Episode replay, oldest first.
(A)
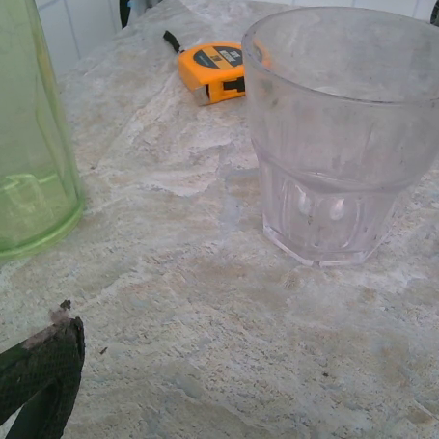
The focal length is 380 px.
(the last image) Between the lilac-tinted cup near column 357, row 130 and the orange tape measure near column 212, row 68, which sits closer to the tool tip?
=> the lilac-tinted cup
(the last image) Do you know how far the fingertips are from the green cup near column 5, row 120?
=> 12.9 centimeters
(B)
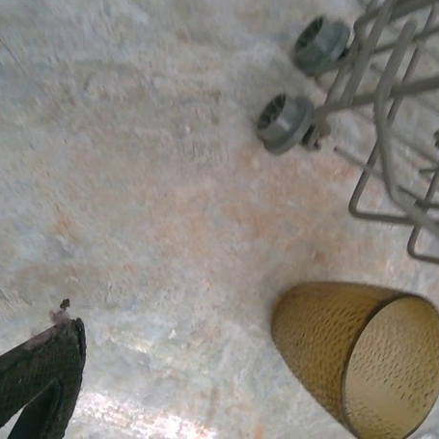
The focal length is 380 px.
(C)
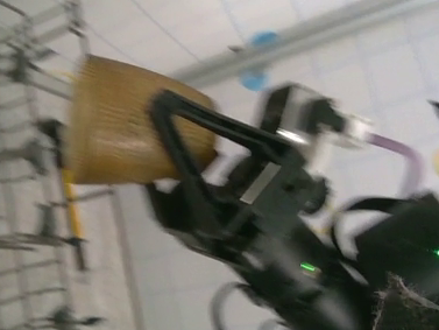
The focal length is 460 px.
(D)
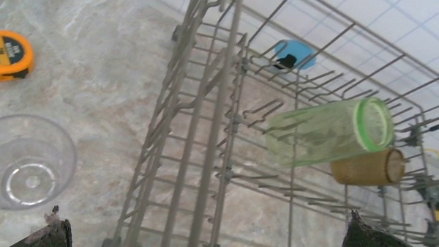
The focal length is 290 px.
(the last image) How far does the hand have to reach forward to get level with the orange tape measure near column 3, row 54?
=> 26.8 centimeters
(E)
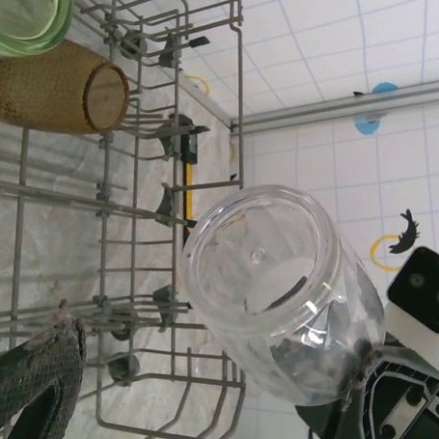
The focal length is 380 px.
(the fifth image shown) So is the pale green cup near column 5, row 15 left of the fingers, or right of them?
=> left
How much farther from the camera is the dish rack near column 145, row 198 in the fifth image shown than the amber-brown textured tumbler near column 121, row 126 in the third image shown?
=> 25.8 centimeters
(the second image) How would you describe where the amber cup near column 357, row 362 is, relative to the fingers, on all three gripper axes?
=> right 4.1 centimeters; down 6.2 centimeters; forward 4.6 centimeters
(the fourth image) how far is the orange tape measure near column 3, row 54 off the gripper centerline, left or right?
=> left 23.6 centimeters
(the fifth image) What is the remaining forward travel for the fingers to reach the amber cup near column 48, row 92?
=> 18.3 centimeters
